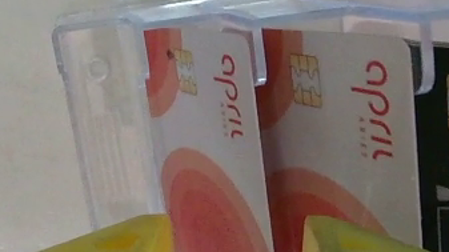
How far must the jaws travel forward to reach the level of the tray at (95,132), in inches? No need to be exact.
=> around 3 inches
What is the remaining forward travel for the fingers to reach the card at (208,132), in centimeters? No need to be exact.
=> around 4 centimeters
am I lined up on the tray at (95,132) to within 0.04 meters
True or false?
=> false
